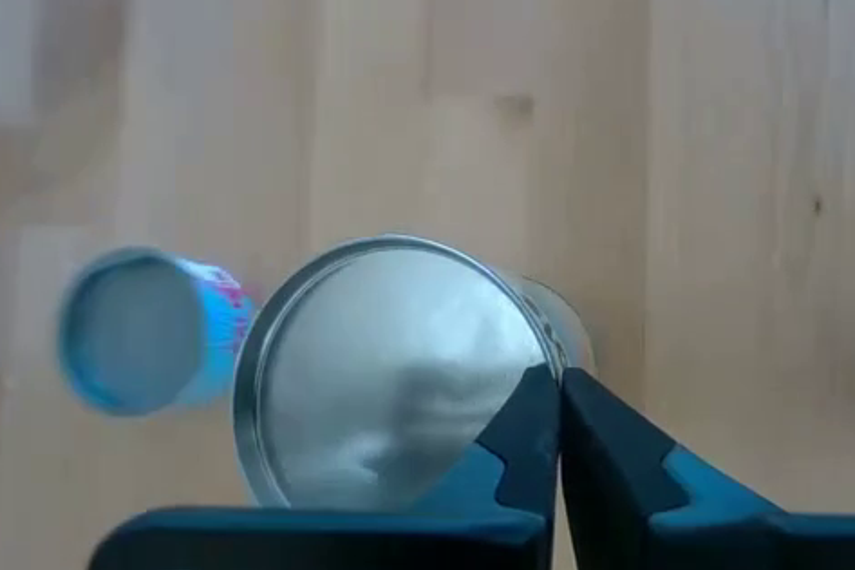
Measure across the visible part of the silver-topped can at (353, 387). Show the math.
Physical span ≈ 7.1 cm
Edges: (242, 469), (508, 275)
Span in the image = √((508 − 242)² + (469 − 275)²) = 329 px
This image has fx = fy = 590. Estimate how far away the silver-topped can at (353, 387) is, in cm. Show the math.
Depth = focal length × physical span / span in the image = 590 × 7.1 / 329 = 12.7 cm
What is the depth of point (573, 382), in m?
0.097
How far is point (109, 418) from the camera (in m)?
0.256
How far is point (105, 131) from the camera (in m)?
0.267
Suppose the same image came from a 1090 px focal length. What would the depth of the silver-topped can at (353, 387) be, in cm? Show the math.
Depth = focal length × physical span / span in the image = 1090 × 7.1 / 329 = 23.5 cm
